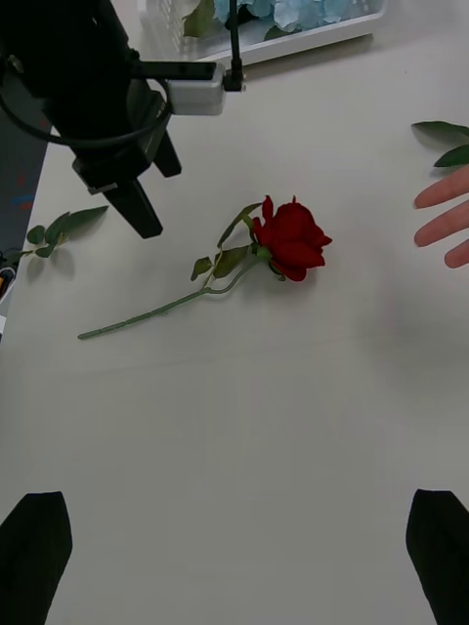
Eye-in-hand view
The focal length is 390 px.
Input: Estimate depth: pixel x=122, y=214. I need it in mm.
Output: 330 millimetres
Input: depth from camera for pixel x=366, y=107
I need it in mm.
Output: 521 millimetres
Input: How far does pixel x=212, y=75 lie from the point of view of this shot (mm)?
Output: 276 millimetres
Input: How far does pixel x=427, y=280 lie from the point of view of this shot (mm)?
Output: 392 millimetres
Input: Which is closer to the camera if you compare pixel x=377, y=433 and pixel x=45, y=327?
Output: Pixel x=377, y=433
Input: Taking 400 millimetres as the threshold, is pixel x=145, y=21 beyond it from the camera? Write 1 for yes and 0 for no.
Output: 1
